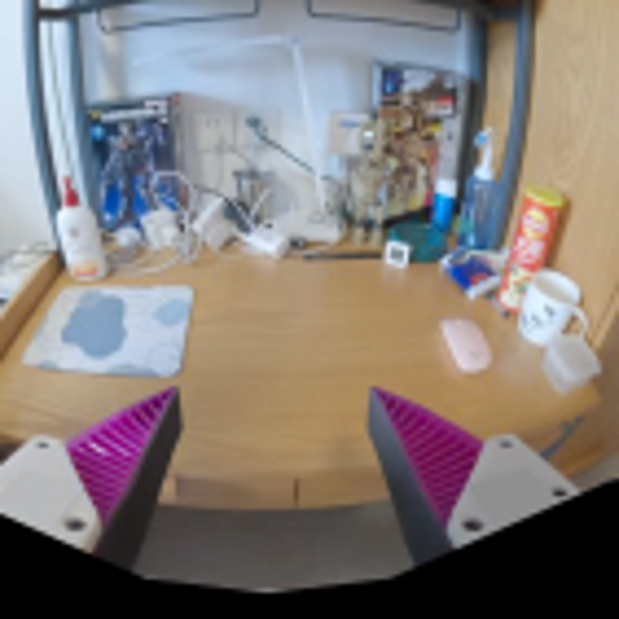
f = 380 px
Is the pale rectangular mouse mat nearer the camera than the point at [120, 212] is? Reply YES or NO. YES.
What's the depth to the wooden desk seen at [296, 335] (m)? Close to 0.57 m.
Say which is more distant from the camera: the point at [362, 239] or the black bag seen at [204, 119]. The camera can't see the black bag from here.
